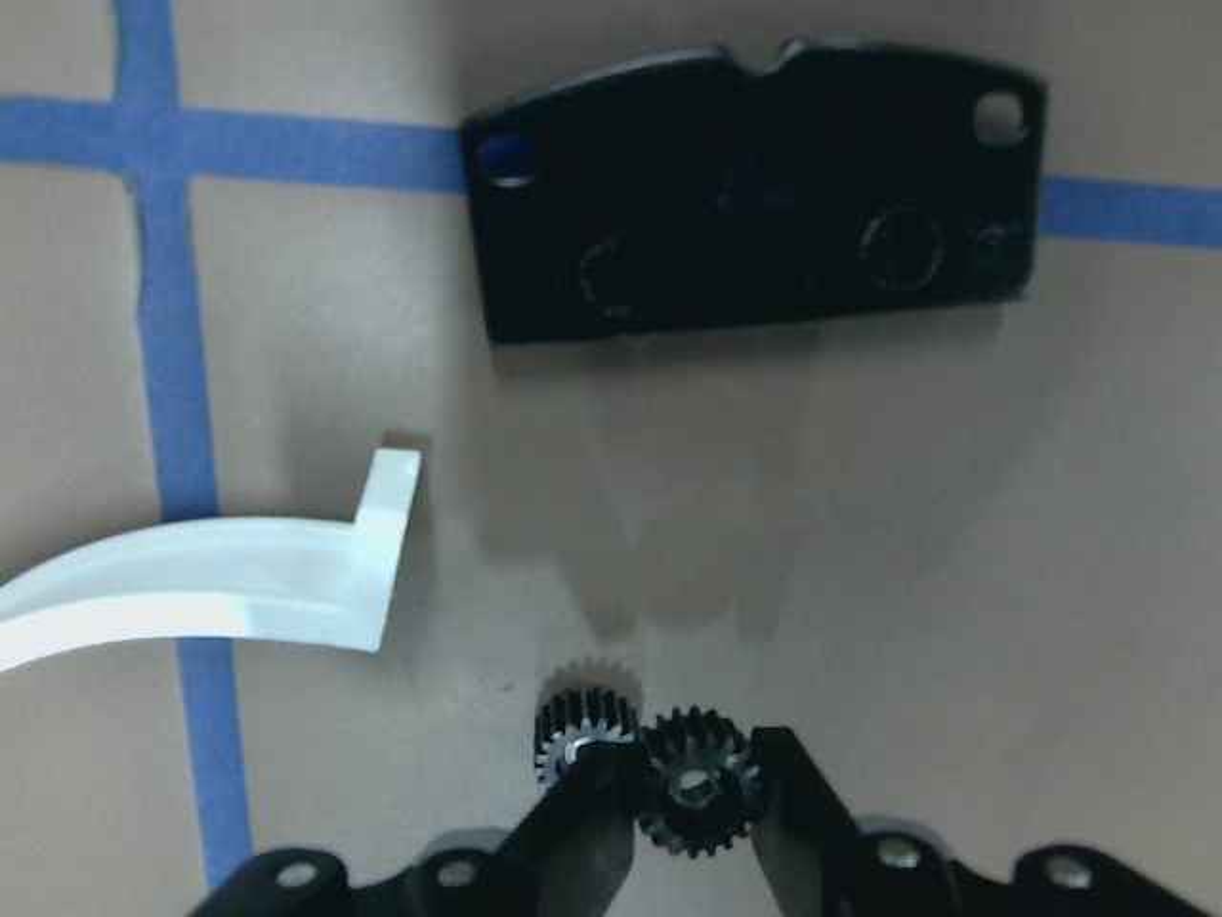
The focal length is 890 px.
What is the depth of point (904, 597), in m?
0.175
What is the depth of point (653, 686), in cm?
17.7
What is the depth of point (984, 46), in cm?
13.9
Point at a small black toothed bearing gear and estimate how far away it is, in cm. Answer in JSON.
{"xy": [701, 803], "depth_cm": 13.2}
